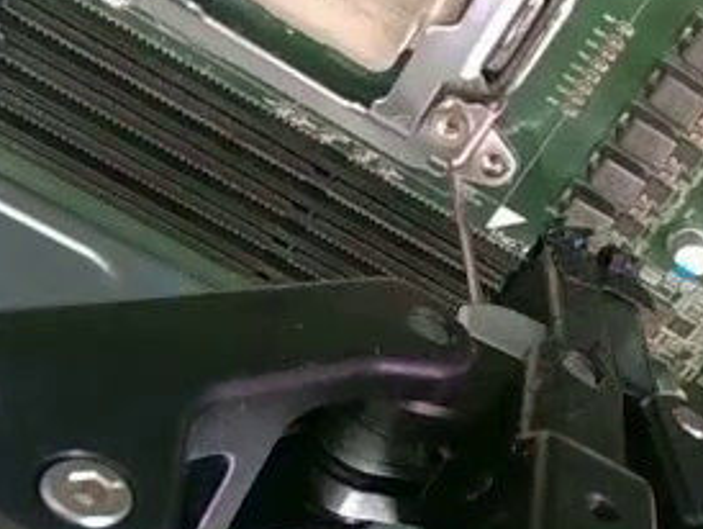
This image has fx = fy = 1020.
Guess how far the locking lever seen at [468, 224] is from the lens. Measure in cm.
22.0 cm
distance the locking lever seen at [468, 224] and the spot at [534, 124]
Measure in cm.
2.7 cm
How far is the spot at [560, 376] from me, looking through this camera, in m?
0.117 m
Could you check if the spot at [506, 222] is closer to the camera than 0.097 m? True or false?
false
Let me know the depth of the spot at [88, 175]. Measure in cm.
23.2 cm
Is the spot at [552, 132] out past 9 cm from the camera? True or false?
true
